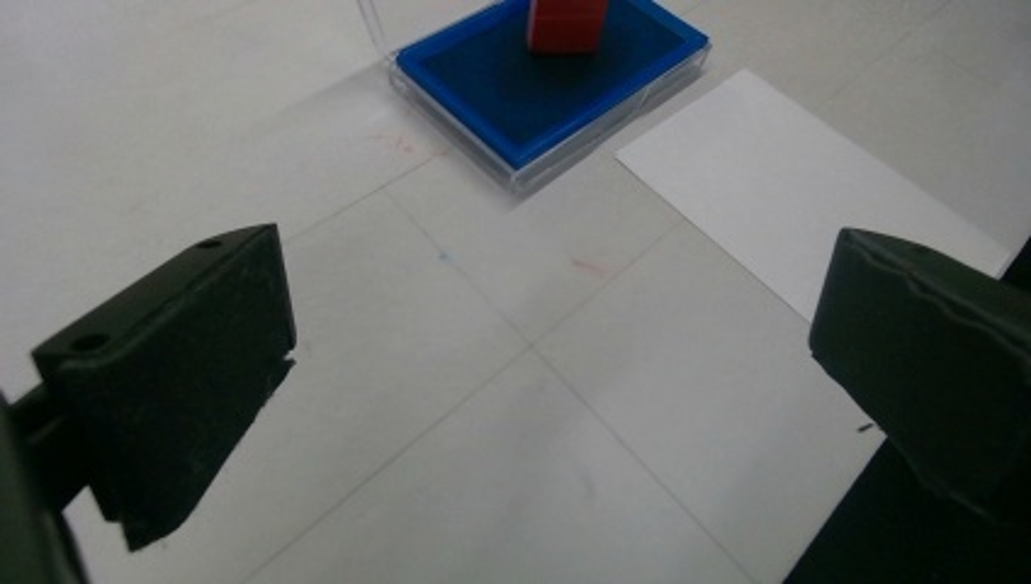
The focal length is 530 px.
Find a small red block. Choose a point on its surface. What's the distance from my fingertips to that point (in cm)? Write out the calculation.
Where the fingertips would meet: at (538, 269), depth ~ 10.8 cm
Small red block: at (565, 25), depth ~ 23.8 cm
Forward = object depth - fingertip depth = 23.8 - 10.8 = 13.0 cm
Right of the fingertips ~ 1.8 cm
Down from the fingertips ~ -11.6 cm
Total distance = sqrt(forward**2 + right**2 + down**2) = sqrt(13.0**2 + 1.8**2 + (-11.6)**2) = 17.5 cm
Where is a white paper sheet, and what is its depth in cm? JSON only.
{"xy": [791, 183], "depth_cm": 24.2}
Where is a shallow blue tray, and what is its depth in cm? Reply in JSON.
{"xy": [504, 110], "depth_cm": 22.7}
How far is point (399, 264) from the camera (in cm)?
20.3
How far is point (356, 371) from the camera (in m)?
0.181
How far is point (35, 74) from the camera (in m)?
0.233
